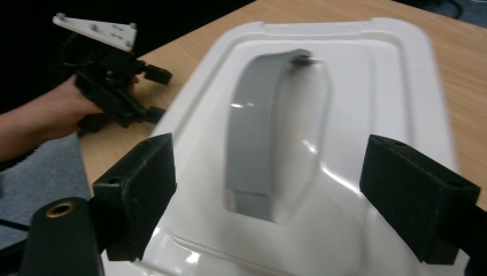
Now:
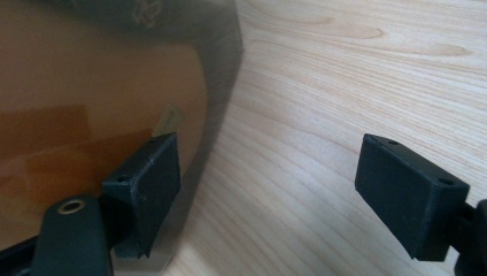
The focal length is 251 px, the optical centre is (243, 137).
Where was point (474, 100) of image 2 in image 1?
out of view
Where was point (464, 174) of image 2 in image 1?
out of view
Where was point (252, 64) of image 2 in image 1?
hidden
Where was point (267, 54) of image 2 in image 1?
hidden
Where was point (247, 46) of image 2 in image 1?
hidden
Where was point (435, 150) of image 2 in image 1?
out of view
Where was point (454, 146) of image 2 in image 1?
out of view
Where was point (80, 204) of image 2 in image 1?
on the gripper
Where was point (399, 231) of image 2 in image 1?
on the gripper
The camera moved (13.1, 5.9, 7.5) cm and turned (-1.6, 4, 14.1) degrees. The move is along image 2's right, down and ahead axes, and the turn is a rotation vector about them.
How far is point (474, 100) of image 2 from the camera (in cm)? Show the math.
Same point in image 1: out of view, so can't triangulate
Depth ~ 13.3 cm
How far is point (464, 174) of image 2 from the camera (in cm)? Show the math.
Same point in image 1: out of view, so can't triangulate
Depth ~ 11.5 cm
